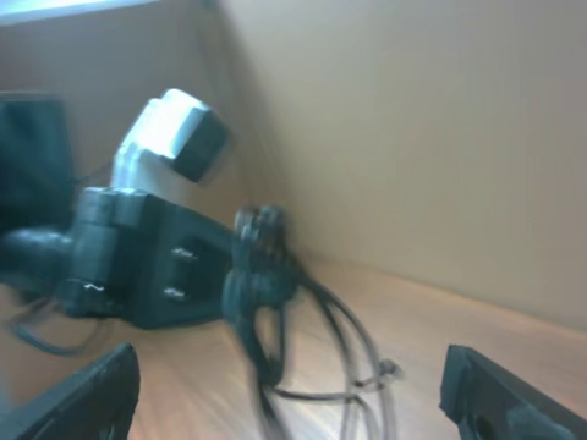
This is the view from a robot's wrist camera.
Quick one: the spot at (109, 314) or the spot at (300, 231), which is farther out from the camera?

The spot at (300, 231).

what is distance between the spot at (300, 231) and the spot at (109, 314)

95.9 cm.

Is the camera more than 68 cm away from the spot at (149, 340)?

Yes.

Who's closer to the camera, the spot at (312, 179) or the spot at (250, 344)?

The spot at (250, 344).

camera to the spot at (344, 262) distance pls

103.7 cm.

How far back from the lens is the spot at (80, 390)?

6.8 cm.

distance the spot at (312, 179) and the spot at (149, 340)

55.2 cm.

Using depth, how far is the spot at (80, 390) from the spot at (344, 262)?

98.7 cm.

